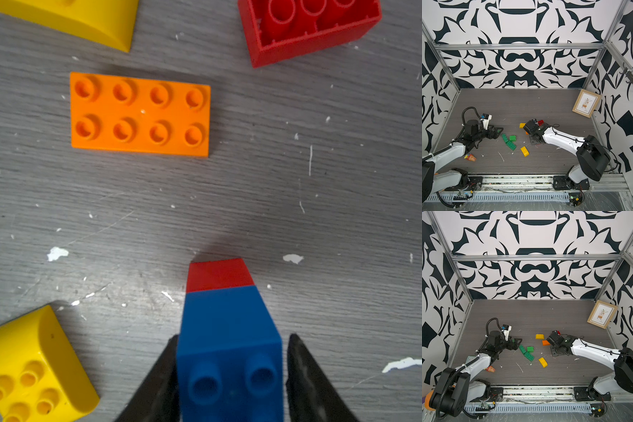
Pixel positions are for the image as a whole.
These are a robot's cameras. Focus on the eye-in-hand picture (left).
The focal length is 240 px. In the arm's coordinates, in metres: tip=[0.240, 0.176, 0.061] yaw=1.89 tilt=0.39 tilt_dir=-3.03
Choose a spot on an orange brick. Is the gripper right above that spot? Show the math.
Orange brick: at (140, 114)
Going straight down, the gripper lands at: (241, 346)
Offset right in the picture ≈ -0.044 m
Offset up in the picture ≈ 0.087 m
Picture right, in the arm's axes = (cos(yaw), sin(yaw)) = (cos(1.89), sin(1.89)) = (-0.314, 0.949)
Picture up, in the arm's axes = (-sin(yaw), cos(yaw)) = (-0.949, -0.314)
Move = offset right × picture right + offset up × picture up = -0.044 × (-0.314, 0.949) + 0.087 × (-0.949, -0.314) = (-0.069, -0.069) m
New position = tip + move = (0.240, 0.176) + (-0.069, -0.069) = (0.171, 0.107) m
Length of the move = √((-0.069)² + (-0.069)²) = 0.098 m
Lined up (within 0.02 m)? 0.098 ≥ 0.02, so no
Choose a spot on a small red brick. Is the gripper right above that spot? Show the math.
Small red brick: at (218, 275)
Going straight down, the gripper lands at: (241, 346)
Offset right in the picture ≈ -0.009 m
Offset up in the picture ≈ 0.019 m
Picture right, in the arm's axes = (cos(yaw), sin(yaw)) = (cos(1.89), sin(1.89)) = (-0.314, 0.949)
Picture up, in the arm's axes = (-sin(yaw), cos(yaw)) = (-0.949, -0.314)
Move = offset right × picture right + offset up × picture up = -0.009 × (-0.314, 0.949) + 0.019 × (-0.949, -0.314) = (-0.015, -0.015) m
New position = tip + move = (0.240, 0.176) + (-0.015, -0.015) = (0.225, 0.161) m
Length of the move = √((-0.015)² + (-0.015)²) = 0.021 m
Lined up (within 0.02 m)? 0.021 ≥ 0.02, so no
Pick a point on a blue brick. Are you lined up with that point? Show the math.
Blue brick: at (224, 315)
Going straight down, the gripper lands at: (241, 346)
Offset right in the picture ≈ -0.007 m
Offset up in the picture ≈ 0.018 m
Picture right, in the arm's axes = (cos(yaw), sin(yaw)) = (cos(1.89), sin(1.89)) = (-0.314, 0.949)
Picture up, in the arm's axes = (-sin(yaw), cos(yaw)) = (-0.949, -0.314)
Move = offset right × picture right + offset up × picture up = -0.007 × (-0.314, 0.949) + 0.018 × (-0.949, -0.314) = (-0.015, -0.012) m
New position = tip + move = (0.240, 0.176) + (-0.015, -0.012) = (0.225, 0.164) m
Length of the move = √((-0.015)² + (-0.012)²) = 0.019 m
Lined up (within 0.02 m)? 0.019 < 0.02, so yes
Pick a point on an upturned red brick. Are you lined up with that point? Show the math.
Upturned red brick: at (310, 23)
Going straight down, the gripper lands at: (241, 346)
Offset right in the picture ≈ 0.036 m
Offset up in the picture ≈ 0.130 m
Picture right, in the arm's axes = (cos(yaw), sin(yaw)) = (cos(1.89), sin(1.89)) = (-0.314, 0.949)
Picture up, in the arm's axes = (-sin(yaw), cos(yaw)) = (-0.949, -0.314)
Move = offset right × picture right + offset up × picture up = 0.036 × (-0.314, 0.949) + 0.130 × (-0.949, -0.314) = (-0.135, -0.007) m
New position = tip + move = (0.240, 0.176) + (-0.135, -0.007) = (0.105, 0.169) m
Length of the move = √((-0.135)² + (-0.007)²) = 0.135 m
Lined up (within 0.02 m)? 0.135 ≥ 0.02, so no
